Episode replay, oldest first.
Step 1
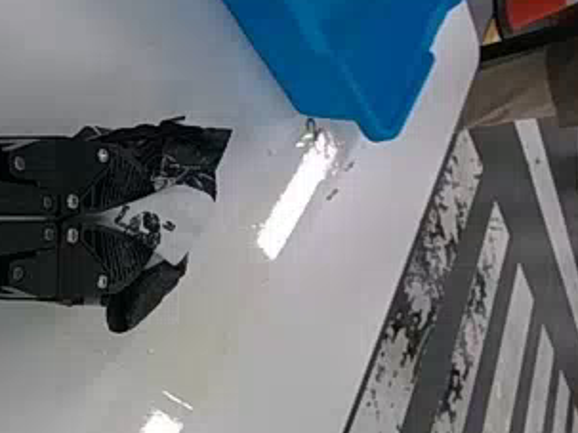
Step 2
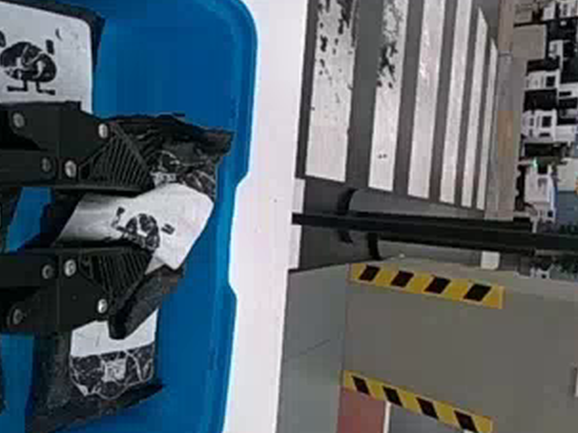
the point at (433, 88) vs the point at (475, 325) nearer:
The point at (475, 325).
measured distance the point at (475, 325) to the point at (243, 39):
205 cm.
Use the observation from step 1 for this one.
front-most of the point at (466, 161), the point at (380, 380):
The point at (380, 380).
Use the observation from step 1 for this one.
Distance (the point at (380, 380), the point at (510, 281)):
190 cm.
